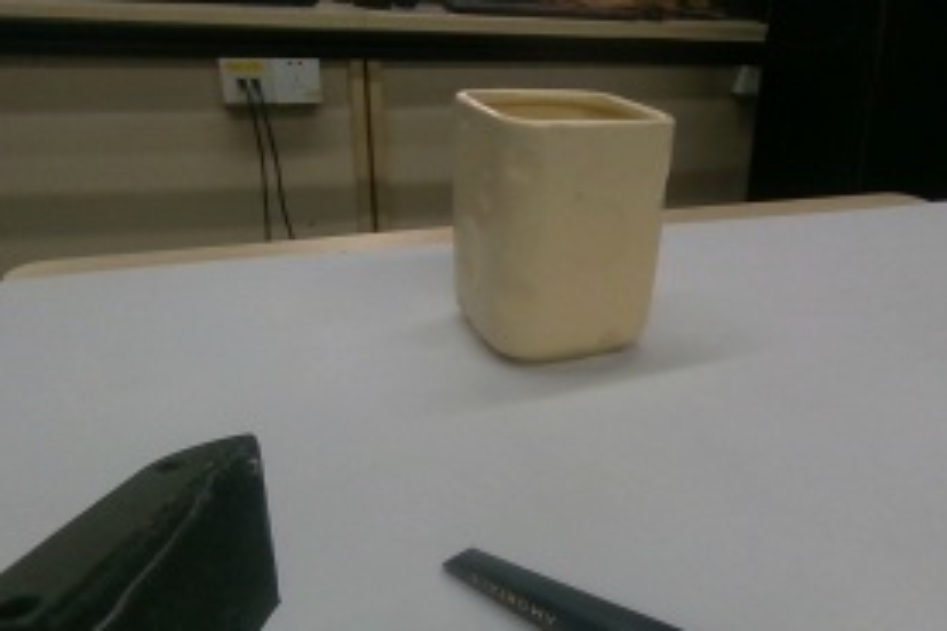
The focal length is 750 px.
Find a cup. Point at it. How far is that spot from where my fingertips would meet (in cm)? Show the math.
Where the fingertips would meet: pixel (617, 460), depth ≈ 11.4 cm
Cup: pixel (564, 152), depth ≈ 29.6 cm
Forward = object depth - fingertip depth = 29.6 - 11.4 = 18.2 cm
Right of the fingertips ≈ -0.5 cm
Down from the fingertips ≈ -11.1 cm
Distance = √(forward² + right² + down²) = √(18.2² + (-0.5)² + (-11.1)²) = 21.3 cm
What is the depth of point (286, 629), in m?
0.20
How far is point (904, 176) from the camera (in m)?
1.42
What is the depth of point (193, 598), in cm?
7.4
